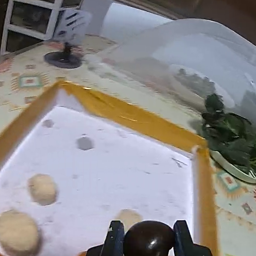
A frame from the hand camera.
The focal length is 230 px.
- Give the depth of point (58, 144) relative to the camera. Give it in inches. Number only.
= 10.7
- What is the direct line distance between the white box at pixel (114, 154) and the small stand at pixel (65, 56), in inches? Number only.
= 11.4
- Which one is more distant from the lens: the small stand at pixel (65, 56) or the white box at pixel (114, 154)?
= small stand
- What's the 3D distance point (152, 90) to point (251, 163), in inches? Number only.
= 9.8
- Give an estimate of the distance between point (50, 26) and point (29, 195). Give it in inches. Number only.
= 51.0
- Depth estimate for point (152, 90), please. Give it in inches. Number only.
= 19.0
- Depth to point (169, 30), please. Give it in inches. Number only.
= 18.8
